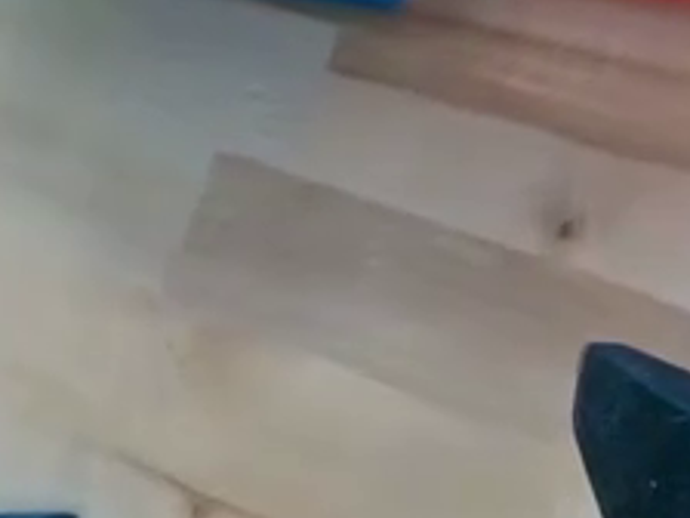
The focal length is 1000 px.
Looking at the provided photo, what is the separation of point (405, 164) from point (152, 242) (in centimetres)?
7.2

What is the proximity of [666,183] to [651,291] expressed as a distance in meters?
0.028

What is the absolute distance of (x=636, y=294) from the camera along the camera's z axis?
0.867 ft

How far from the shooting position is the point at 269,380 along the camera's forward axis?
0.268 meters

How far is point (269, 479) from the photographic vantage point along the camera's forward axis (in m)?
0.265

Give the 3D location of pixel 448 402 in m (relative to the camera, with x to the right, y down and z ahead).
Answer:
(0.025, 0.037, 0.264)

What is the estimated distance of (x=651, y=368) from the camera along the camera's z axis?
10.1 cm

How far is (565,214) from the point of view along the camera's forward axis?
10.56 inches

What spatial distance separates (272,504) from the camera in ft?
0.865

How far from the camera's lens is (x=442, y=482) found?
26.2cm

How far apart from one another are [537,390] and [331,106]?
0.092m

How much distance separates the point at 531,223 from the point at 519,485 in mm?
67

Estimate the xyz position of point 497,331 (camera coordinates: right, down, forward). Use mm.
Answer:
(38, 19, 266)

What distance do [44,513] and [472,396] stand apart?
118 millimetres

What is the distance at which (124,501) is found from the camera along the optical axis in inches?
10.48

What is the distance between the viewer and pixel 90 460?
10.57 inches

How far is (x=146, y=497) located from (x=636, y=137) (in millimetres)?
159

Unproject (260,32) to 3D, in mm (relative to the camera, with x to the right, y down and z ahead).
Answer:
(-24, -64, 281)
